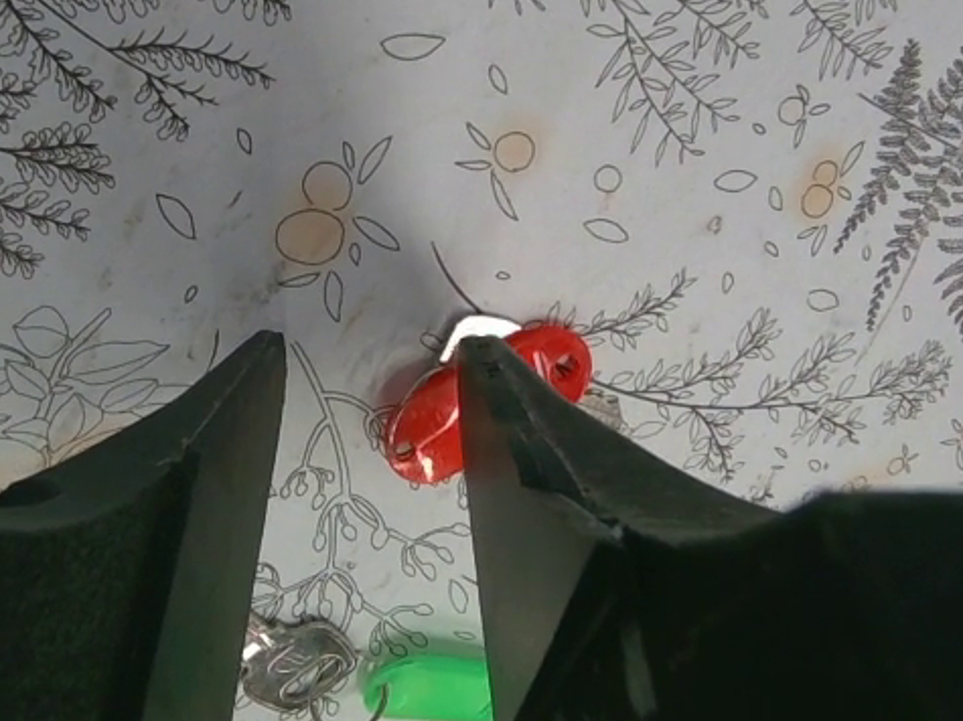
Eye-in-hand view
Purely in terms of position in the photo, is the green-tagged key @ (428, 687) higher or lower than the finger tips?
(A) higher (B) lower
B
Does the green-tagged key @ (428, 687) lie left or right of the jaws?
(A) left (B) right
B
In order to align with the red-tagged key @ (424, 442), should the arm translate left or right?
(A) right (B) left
A
